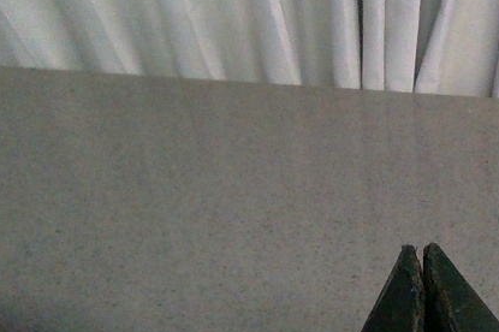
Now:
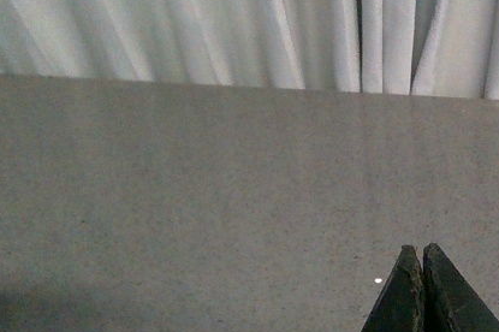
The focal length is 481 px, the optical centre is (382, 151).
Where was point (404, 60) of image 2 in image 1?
[407, 57]
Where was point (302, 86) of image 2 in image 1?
[298, 82]
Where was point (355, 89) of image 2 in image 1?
[355, 86]
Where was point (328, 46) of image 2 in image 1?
[327, 40]
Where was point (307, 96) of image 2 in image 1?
[304, 93]
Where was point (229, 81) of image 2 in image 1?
[221, 76]
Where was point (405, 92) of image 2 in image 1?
[408, 89]
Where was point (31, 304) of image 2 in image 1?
out of view
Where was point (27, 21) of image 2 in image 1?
[7, 10]
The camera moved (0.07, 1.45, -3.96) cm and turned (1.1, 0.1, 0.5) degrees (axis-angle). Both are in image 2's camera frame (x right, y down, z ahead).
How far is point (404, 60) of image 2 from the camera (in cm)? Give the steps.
Same point in image 1: (407, 57)
Lens distortion: small
With the camera's turn undone = (407, 57) rotated by (-1.1, -0.1, -0.5) degrees = (405, 66)
Shift in y = 66 - 60 = 6 px, too small to triangulate
Depth by eye ≈ 65.6 cm
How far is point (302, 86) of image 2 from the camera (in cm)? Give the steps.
Same point in image 1: (298, 82)
Lens distortion: small
With the camera's turn undone = (298, 82) rotated by (-1.1, -0.1, -0.5) degrees = (297, 92)
Shift in y = 92 - 86 = 6 px, too small to triangulate
Depth by eye ≈ 73.7 cm
